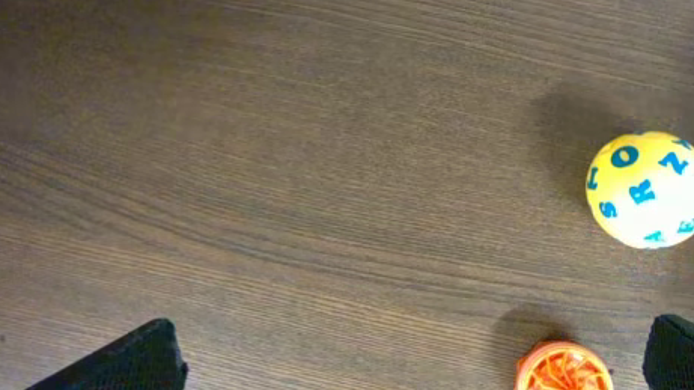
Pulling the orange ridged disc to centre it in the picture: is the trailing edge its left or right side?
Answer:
Right.
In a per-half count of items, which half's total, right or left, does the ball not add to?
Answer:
Left.
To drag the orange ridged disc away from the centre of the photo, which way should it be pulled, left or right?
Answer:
Right.
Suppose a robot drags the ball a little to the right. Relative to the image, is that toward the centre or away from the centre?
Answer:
Away from the centre.
